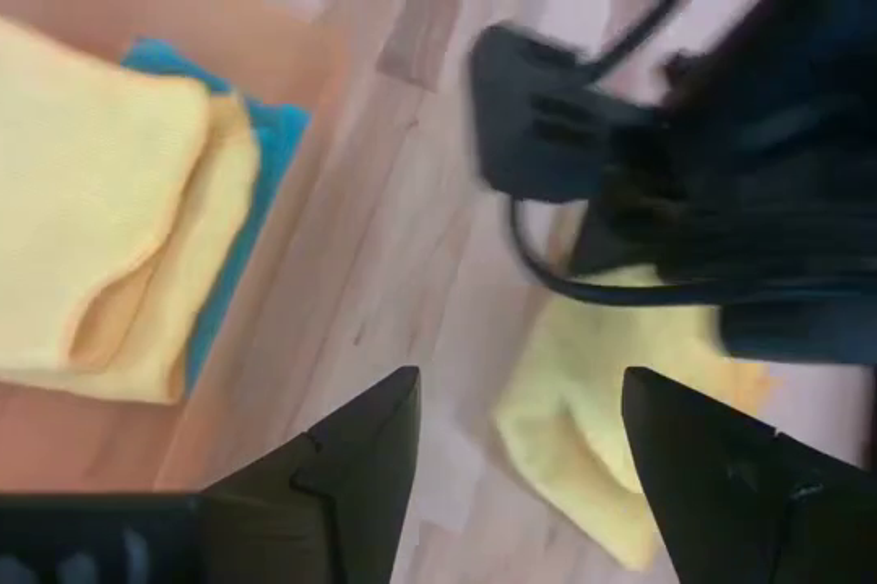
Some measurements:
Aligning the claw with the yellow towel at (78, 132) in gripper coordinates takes 191 millimeters left and 42 millimeters up.
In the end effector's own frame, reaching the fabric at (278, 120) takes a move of 106 millimeters left, 45 millimeters up and 174 millimeters forward.
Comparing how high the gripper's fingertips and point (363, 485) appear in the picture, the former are higher.
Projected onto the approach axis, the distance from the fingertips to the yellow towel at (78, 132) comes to 153 millimeters.
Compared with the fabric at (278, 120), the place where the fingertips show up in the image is lower.
